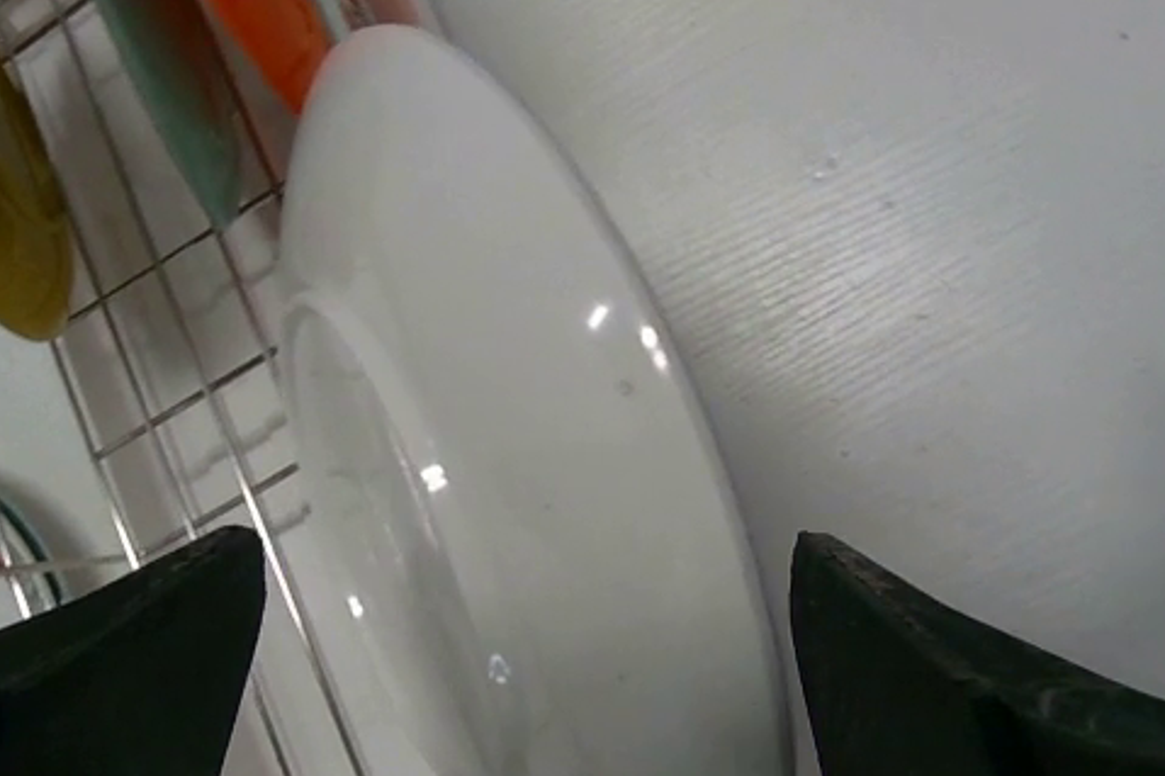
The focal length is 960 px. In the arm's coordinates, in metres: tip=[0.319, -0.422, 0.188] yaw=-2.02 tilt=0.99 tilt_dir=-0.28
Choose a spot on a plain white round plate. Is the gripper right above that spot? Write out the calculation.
Plain white round plate: pixel (504, 412)
Where the gripper would land: (521, 552)
Error right in the picture ≈ 0.003 m
Error up in the picture ≈ 0.020 m
Picture right, in the arm's axes = (cos(yaw), sin(yaw)) = (cos(-2.02), sin(-2.02)) = (-0.434, -0.901)
Picture up, in the arm's axes = (-sin(yaw), cos(yaw)) = (0.901, -0.434)
Move = error right × picture right + error up × picture up = 0.003 × (-0.434, -0.901) + 0.020 × (0.901, -0.434) = (0.017, -0.011) m
Goal = tip + move = (0.319, -0.422) + (0.017, -0.011) = (0.336, -0.433) m
Distance to move = √(0.017² + (-0.011)²) = 0.02025 m
Lined up (within 0.02 m)? 0.02025 ≥ 0.02, so no
